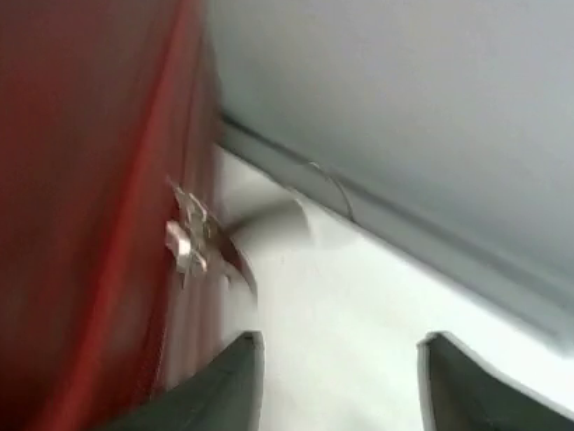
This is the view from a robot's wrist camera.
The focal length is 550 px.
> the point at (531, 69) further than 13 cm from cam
yes
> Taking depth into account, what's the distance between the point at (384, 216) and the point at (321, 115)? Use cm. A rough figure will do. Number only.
11
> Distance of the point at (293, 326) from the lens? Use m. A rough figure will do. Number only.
0.28
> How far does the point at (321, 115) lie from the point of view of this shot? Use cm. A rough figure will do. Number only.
45
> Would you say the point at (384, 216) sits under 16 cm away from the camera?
no
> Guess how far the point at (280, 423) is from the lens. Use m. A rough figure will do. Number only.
0.24
